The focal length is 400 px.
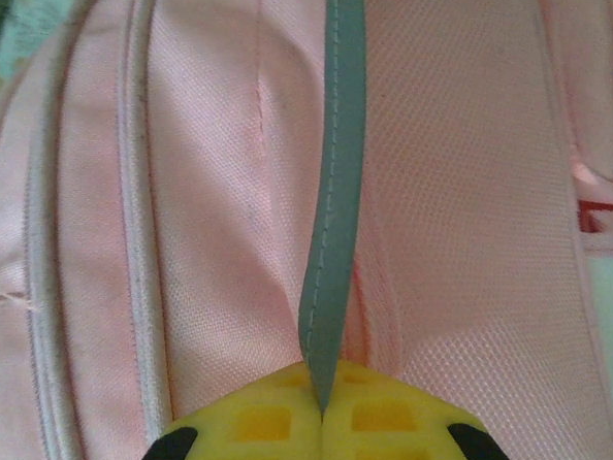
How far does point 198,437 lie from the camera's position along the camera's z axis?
6.1 cm

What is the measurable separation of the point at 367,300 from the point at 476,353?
0.033 metres

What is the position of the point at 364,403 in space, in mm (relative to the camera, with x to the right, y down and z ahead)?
(10, 31, 71)

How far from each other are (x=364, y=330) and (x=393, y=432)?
36mm

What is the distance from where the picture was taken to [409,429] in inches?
2.47

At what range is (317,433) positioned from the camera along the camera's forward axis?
61mm

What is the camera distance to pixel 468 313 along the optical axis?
0.341 feet

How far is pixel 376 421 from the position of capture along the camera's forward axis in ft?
0.215

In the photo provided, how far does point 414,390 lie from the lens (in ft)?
0.242

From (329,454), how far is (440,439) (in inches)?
0.65

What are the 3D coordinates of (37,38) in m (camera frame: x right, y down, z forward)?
(-0.330, -0.235, 0.495)

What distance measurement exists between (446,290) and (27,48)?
1.970 ft

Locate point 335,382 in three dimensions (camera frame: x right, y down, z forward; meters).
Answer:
(0.006, 0.030, 0.079)

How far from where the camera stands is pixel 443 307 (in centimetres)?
10.2

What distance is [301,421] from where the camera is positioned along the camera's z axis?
6.5 cm

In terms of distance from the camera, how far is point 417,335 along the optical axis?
0.329ft

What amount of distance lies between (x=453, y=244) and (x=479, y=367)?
0.032 m
